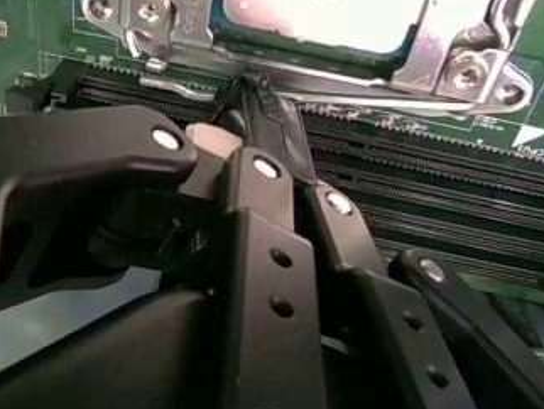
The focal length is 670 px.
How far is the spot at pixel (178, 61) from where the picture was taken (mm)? 153 mm
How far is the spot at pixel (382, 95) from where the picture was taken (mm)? 157 mm
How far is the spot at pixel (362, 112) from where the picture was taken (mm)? 162 mm
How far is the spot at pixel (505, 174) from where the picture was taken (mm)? 167 mm
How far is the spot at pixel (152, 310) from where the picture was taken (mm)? 85 mm
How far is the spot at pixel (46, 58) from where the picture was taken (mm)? 160 mm
